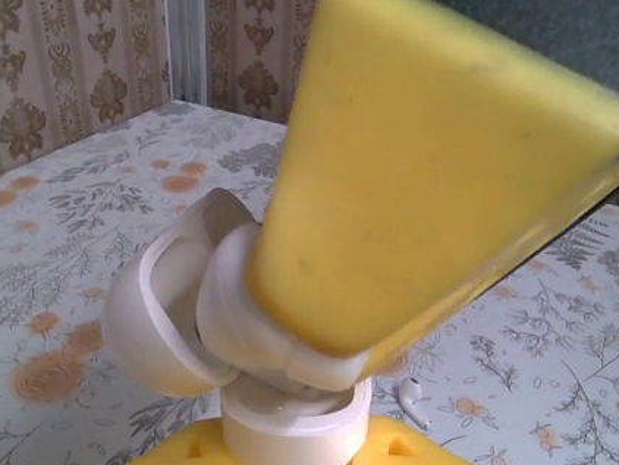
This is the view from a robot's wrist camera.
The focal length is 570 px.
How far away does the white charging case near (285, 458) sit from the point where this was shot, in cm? 7.2 cm
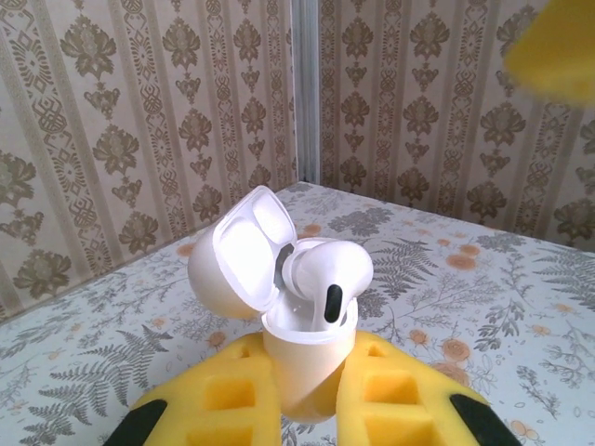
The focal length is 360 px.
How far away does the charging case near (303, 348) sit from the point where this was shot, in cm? 7.1 cm
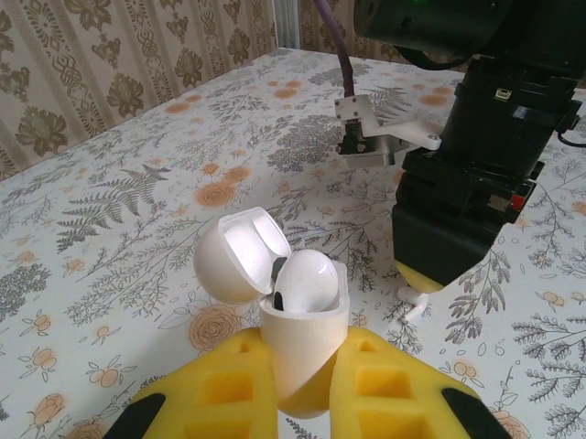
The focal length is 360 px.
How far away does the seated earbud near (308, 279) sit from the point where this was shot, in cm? 8.4 cm
